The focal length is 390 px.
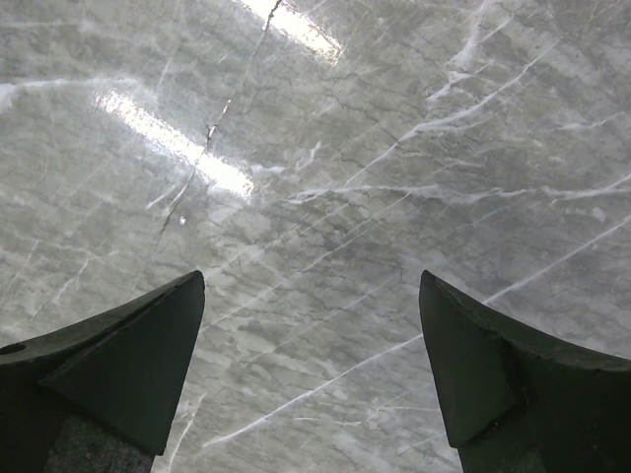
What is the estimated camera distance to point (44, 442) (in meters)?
0.07

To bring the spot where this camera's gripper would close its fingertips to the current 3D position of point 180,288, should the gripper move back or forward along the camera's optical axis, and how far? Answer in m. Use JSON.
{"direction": "back", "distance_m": 0.022}

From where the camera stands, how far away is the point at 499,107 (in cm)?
19.3

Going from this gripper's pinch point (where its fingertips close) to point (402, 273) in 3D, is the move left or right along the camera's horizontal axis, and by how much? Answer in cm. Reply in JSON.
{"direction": "right", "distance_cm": 5.2}

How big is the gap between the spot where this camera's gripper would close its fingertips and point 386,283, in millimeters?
91

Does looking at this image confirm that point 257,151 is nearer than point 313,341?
Yes

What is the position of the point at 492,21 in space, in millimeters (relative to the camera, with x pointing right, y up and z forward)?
(80, 101, 181)

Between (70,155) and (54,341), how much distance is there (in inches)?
7.09

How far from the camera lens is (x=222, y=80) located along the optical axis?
0.20 meters

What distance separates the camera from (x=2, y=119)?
0.22 metres

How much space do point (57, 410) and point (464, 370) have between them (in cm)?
9.1

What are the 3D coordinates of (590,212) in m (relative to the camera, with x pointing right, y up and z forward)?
(0.142, 0.012, 0.204)

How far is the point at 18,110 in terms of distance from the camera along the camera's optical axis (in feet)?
0.72

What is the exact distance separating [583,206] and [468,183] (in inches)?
2.43

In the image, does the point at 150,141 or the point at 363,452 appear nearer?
the point at 150,141

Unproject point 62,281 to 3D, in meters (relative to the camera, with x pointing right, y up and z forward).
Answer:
(-0.171, -0.031, 0.252)

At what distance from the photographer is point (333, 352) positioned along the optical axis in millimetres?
248

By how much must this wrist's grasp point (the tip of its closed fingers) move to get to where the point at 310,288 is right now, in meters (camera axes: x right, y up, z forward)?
(-0.003, -0.014, 0.086)

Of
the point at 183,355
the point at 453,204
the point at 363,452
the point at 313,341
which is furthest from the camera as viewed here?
the point at 363,452

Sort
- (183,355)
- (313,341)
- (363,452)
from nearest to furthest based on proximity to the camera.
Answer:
(183,355) → (313,341) → (363,452)

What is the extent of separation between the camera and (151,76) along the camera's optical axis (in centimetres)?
20.5

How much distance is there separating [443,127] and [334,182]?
63 millimetres

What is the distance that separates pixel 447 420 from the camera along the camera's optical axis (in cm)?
11.7

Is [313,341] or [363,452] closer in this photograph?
[313,341]

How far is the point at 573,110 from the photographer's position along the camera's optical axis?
19.0 cm

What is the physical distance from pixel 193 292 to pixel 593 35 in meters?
0.21
